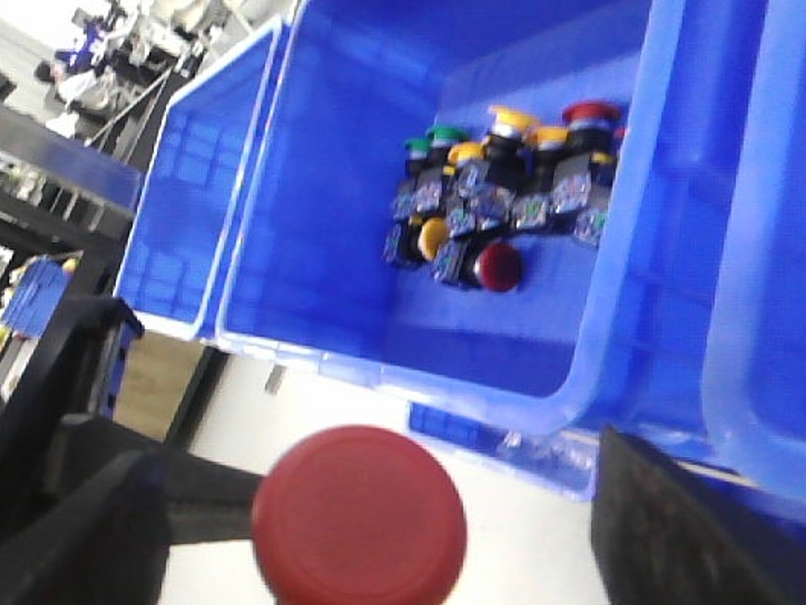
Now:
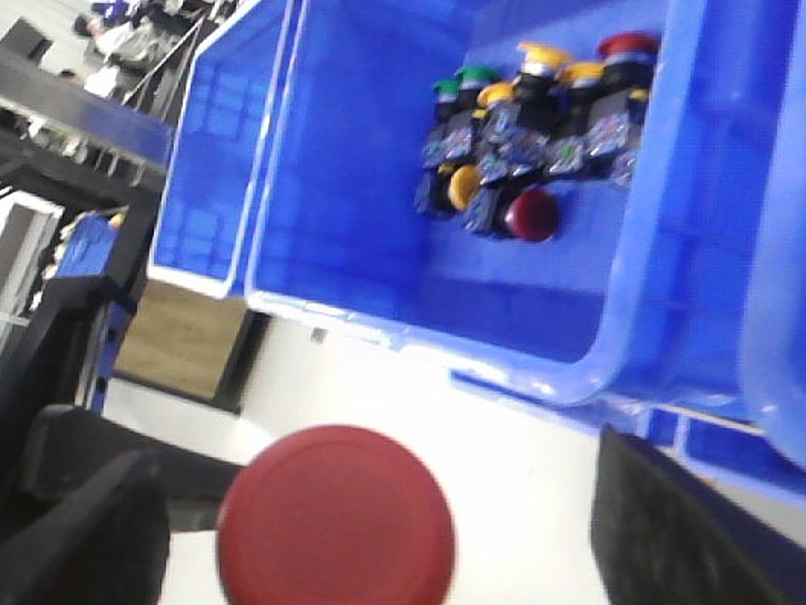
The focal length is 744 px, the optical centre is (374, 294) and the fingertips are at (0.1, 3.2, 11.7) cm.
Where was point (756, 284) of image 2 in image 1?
[715, 322]
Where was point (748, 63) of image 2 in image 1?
[707, 130]
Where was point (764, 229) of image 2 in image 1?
[722, 273]
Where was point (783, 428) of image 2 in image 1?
[741, 451]
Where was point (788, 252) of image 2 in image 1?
[747, 290]
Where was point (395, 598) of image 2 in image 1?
[415, 575]
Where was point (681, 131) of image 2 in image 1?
[648, 184]
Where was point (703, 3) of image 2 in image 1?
[668, 73]
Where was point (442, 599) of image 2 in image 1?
[455, 581]
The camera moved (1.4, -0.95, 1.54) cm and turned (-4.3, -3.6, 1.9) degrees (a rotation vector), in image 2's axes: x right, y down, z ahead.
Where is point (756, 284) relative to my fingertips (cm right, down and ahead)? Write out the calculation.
In image 1: (715, 322)
Lens distortion: small
With the camera's turn undone = (715, 322) rotated by (4.3, 3.6, -1.9) degrees = (773, 254)
Shift in y = 254 - 284 = -30 px
Pixels from centre = 254 - 294 = -40 px
Depth = (focal length × move down - pixels from centre × move ahead) / shift = (744 × (-0.95) - (-40) × 1.54) / (-30) = (-706.8 - (-61.6)) / (-30) = -645.2 / (-30) = 21.5 cm
Right of the camera = (x - centre x) × depth / focal length = (756 - 374) × 21.5 / 744 = 11.0 cm
Down from the camera = (y - centre y) × depth / focal length = (284 - 294) × 21.5 / 744 = -0.3 cm
From the fingertips = (right, down, depth) - fingertips = (11.0, -0.3, 21.5) - (0.1, 3.2, 11.7) = (10.9, -3.5, 9.8) cm
Would closing now pinch that exact spot? no
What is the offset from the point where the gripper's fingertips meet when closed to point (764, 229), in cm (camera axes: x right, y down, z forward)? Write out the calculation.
In image 1: (722, 273)
Lens distortion: small
With the camera's turn undone = (722, 273) rotated by (4.3, 3.6, -1.9) degrees = (781, 202)
Shift in y = 202 - 229 = -27 px
Pixels from centre = 202 - 294 = -92 px
Depth = (focal length × move down - pixels from centre × move ahead) / shift = (744 × (-0.95) - (-92) × 1.54) / (-27) = (-706.8 - (-141.68)) / (-27) = -565.12 / (-27) = 20.9 cm
Right of the camera ≈ 10.8 cm
Down from the camera ≈ -1.8 cm
From the fingertips = (right, down, depth) - fingertips = (10.8, -1.8, 20.9) - (0.1, 3.2, 11.7) = (10.7, -5.0, 9.2) cm
Would closing now pinch that exact spot? no
